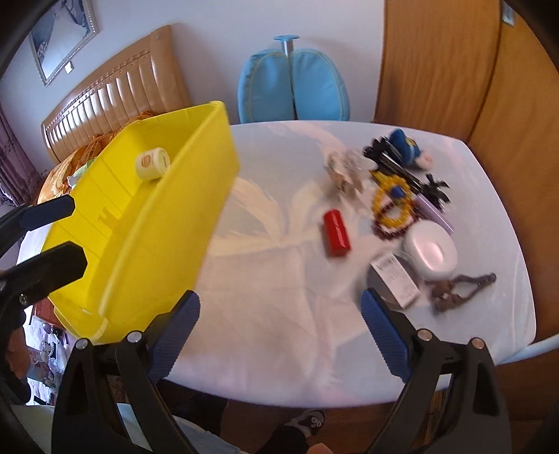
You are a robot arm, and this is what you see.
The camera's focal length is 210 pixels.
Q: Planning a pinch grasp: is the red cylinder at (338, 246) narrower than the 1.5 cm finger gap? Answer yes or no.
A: No
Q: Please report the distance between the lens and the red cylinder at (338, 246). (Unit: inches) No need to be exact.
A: I'd estimate 9 in.
